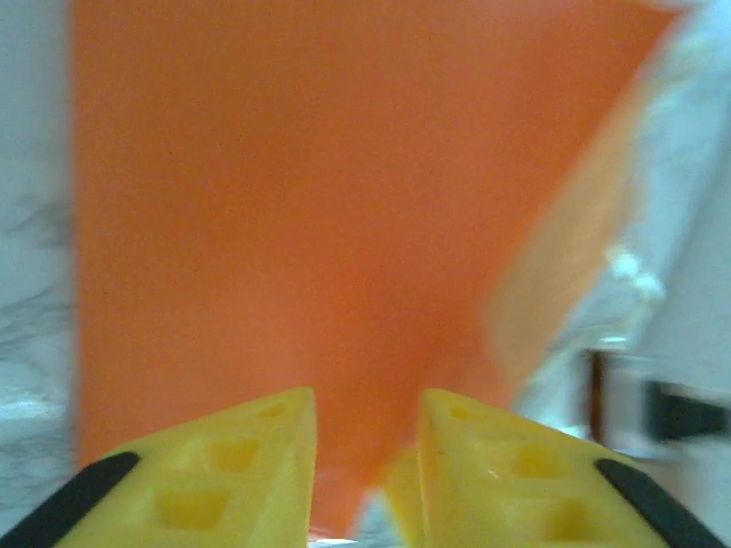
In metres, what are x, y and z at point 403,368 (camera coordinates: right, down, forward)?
(0.023, 0.055, 0.256)

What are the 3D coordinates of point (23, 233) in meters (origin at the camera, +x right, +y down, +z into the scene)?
(-0.092, -0.010, 0.119)

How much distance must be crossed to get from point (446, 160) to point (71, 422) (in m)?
0.190

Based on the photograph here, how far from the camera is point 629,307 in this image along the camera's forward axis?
550 mm

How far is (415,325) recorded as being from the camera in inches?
9.88

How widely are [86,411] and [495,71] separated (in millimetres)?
234

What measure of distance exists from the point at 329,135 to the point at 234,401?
0.113 m

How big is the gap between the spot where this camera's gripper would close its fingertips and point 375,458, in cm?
18.9

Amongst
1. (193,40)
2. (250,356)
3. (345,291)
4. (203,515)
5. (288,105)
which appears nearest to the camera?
(203,515)

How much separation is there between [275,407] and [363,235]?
0.129 metres

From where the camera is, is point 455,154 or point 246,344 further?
point 455,154

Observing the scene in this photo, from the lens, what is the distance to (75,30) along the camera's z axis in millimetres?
114

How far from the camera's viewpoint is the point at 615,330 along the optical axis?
0.537 meters

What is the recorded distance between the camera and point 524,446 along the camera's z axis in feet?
0.230

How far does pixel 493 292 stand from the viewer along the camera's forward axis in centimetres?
30.2

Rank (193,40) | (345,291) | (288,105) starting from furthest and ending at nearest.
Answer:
(345,291) > (288,105) > (193,40)

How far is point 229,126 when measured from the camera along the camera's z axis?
0.147 metres

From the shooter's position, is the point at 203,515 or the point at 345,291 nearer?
the point at 203,515

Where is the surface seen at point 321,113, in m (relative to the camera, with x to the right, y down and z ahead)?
(-0.016, -0.060, 0.169)

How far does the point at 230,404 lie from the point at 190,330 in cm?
4.0

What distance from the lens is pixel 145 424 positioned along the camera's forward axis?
0.519 feet

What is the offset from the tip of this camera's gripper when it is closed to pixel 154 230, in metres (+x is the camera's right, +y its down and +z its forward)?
(-0.068, -0.043, 0.047)

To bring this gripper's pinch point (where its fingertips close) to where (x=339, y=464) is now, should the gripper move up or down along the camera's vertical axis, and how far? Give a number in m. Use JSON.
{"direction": "down", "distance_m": 0.075}

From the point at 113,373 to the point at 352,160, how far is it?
0.118 m

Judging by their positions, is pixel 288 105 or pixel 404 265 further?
pixel 404 265

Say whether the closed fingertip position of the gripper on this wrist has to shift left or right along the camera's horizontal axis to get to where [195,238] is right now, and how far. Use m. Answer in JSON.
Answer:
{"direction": "left", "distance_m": 0.058}

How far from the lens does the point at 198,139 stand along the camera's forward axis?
0.143 metres
